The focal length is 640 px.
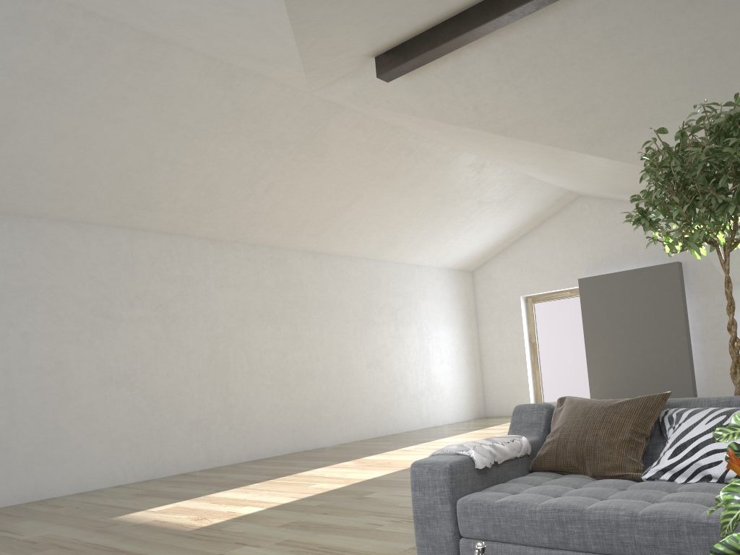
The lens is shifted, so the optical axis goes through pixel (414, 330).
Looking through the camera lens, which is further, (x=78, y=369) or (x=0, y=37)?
(x=78, y=369)

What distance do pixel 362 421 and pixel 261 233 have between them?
3.16m

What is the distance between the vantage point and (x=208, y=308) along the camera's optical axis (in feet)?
25.5

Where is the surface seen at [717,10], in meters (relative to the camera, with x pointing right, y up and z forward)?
(2.22, 2.34, 4.69)

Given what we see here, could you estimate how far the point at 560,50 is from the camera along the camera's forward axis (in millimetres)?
5255

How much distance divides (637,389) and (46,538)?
8.18 m

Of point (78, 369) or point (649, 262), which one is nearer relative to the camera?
point (78, 369)

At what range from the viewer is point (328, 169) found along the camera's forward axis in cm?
748

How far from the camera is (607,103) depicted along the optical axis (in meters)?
5.74

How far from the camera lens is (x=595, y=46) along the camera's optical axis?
5.17m

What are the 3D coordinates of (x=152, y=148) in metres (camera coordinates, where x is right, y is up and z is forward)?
(-2.49, 1.74, 6.11)

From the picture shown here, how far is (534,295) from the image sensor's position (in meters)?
11.7

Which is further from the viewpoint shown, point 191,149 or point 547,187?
point 547,187

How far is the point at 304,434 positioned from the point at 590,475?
6.53 meters

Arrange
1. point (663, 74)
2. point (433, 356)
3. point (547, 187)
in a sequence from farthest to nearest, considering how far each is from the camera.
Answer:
point (433, 356) → point (547, 187) → point (663, 74)

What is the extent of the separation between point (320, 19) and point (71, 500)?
4.80m

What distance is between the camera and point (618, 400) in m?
2.70

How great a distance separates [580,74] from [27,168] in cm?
495

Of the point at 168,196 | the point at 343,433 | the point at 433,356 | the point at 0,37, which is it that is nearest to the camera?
the point at 0,37

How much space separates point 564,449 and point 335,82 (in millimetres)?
4578

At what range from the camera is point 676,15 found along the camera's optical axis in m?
4.78

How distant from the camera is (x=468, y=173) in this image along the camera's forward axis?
879 centimetres

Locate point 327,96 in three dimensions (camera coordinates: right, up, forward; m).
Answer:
(-0.84, 2.27, 6.22)
